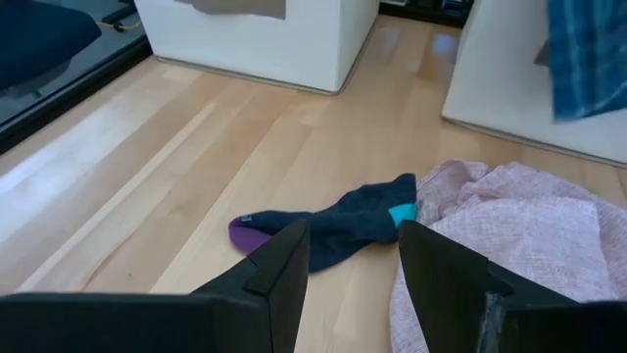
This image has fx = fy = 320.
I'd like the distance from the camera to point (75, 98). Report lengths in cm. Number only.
39.4
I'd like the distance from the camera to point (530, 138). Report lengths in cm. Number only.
36.0
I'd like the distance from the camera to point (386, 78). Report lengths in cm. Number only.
45.3
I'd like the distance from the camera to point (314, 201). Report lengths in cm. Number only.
30.6
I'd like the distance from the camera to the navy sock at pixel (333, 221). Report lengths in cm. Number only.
27.0
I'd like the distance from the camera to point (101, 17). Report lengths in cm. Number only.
258.4
